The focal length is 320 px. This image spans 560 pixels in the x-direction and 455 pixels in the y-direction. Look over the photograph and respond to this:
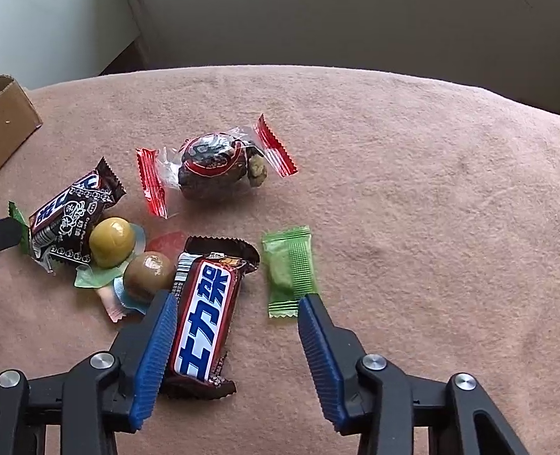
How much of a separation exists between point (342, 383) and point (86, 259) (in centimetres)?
15.8

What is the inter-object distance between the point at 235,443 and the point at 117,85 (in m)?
0.321

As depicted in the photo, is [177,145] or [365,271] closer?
[365,271]

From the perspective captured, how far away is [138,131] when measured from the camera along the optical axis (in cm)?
22.8

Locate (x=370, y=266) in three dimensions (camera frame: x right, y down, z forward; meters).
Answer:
(0.045, 0.019, 0.153)

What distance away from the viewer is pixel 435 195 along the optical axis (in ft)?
0.557

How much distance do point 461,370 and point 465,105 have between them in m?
0.189

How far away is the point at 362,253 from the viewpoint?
15.7 cm

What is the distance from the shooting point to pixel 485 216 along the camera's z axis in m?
0.159

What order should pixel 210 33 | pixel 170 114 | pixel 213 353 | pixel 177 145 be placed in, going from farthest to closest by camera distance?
pixel 210 33
pixel 170 114
pixel 177 145
pixel 213 353

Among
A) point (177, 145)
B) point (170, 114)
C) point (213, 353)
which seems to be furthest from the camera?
point (170, 114)

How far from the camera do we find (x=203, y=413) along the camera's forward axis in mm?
120

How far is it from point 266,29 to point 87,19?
0.399 meters

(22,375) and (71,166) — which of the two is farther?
(71,166)

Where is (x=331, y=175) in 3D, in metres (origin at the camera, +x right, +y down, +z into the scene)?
(0.030, -0.030, 0.184)

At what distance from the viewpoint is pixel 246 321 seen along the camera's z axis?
0.473 feet

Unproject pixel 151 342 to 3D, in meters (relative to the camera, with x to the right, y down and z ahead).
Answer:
(-0.035, 0.033, 0.082)

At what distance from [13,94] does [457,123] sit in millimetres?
398

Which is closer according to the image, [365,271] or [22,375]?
[22,375]

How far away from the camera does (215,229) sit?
6.80 inches

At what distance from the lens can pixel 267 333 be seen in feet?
0.461

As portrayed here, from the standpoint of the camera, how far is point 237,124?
0.217 meters

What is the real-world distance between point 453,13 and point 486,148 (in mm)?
512
